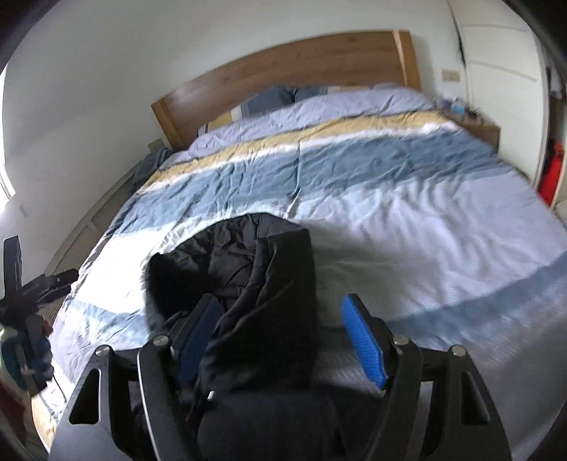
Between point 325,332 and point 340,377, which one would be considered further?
point 325,332

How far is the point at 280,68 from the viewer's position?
1040 mm

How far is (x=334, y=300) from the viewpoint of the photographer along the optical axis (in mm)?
296

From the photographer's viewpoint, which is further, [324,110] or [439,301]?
[324,110]

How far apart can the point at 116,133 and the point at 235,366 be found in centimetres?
203.5

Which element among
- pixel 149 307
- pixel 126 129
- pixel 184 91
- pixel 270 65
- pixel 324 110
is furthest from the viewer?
pixel 126 129

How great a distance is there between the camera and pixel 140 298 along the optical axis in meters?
0.428

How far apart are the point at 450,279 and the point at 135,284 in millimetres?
675

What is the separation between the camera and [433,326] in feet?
0.698

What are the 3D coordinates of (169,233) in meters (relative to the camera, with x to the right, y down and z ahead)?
(-0.331, -0.016, 0.592)

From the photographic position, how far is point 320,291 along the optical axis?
0.314 meters

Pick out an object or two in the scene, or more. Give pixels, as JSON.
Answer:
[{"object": "jacket", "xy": [248, 255]}, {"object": "nightstand", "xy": [482, 128]}]

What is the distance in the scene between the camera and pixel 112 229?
0.801 metres

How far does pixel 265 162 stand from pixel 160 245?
0.451 meters

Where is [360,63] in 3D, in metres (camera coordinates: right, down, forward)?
(0.491, -1.072, 0.939)

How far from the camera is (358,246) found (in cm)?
35.4

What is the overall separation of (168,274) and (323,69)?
1366mm

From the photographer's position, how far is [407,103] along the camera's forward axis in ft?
2.520
